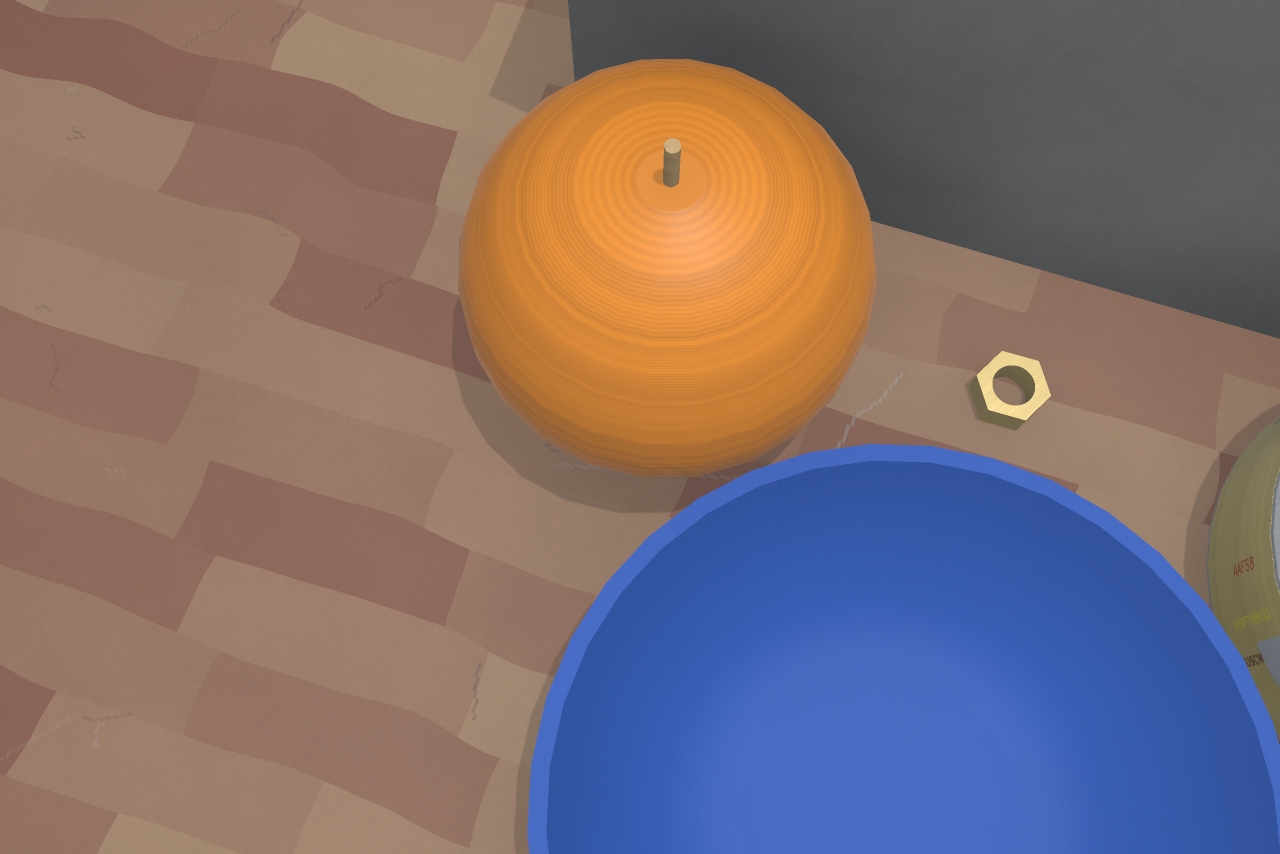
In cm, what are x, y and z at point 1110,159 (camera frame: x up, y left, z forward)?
(4.6, -8.2, 22.3)

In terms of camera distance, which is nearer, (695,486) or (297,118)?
(695,486)

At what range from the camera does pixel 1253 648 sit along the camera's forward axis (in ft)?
0.745

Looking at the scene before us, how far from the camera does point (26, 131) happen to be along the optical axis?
275mm

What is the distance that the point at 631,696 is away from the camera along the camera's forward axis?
22.3cm

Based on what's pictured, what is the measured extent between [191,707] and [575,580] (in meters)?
0.075

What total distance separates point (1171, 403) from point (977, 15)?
9.8cm

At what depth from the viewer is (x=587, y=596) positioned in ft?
0.804

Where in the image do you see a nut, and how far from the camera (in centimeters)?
(1017,372), 25.5 centimeters

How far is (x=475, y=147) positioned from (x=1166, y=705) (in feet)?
0.570

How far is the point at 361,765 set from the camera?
236 millimetres

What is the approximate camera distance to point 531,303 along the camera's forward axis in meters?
0.201

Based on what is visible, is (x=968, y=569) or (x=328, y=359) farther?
(x=328, y=359)

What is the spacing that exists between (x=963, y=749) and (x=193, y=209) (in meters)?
0.188

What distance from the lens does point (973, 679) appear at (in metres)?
0.236

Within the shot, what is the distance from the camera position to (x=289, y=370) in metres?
0.259

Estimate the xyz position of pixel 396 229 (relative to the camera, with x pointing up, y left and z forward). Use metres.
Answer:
(0.041, 0.051, 0.268)

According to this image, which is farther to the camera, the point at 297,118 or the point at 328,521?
the point at 297,118
